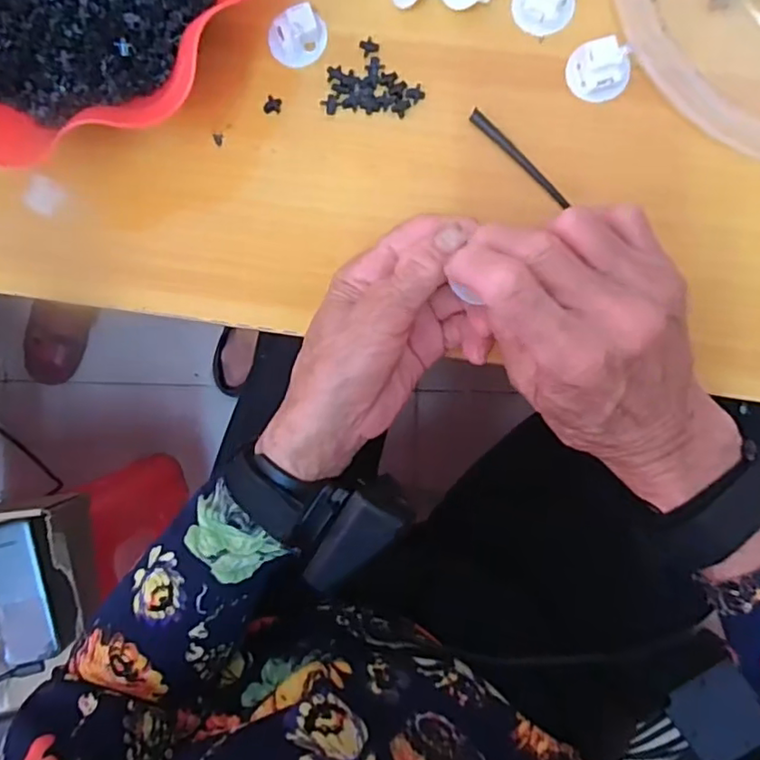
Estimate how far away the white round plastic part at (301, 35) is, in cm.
32.7
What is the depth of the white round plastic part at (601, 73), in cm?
31.8
